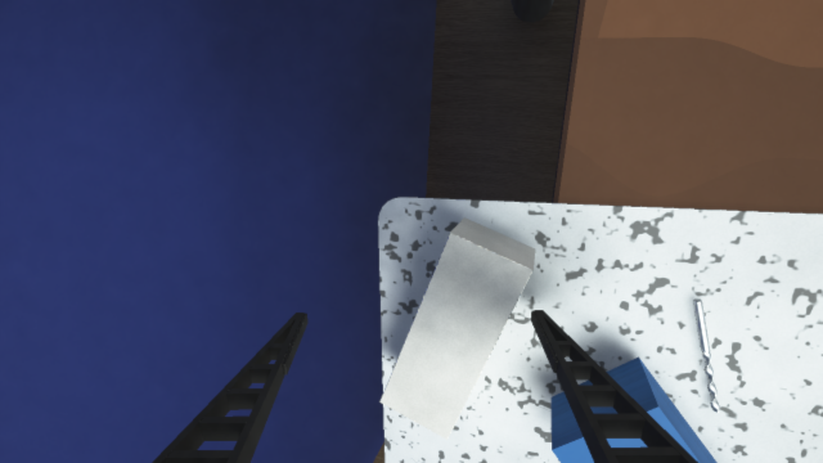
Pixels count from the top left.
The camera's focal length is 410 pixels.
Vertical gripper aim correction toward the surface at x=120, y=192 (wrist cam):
up
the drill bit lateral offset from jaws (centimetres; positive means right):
+12
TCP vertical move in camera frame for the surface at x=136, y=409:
down
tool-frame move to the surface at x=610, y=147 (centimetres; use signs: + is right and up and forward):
(+8, +7, +2)
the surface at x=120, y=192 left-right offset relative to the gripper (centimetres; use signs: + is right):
-22
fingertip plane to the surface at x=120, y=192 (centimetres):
14
